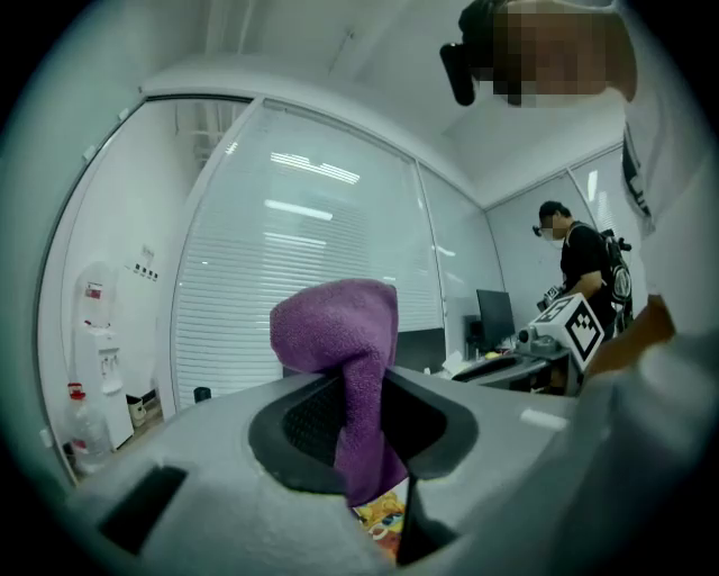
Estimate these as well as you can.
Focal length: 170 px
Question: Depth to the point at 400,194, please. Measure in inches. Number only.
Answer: 40.5

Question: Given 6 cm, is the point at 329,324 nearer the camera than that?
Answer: No.

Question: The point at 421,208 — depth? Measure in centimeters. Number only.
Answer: 110.2

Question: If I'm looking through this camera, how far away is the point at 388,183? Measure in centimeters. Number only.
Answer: 99.6

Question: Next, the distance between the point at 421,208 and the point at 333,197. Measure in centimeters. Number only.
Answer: 66.8

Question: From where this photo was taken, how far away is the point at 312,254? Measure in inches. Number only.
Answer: 25.8

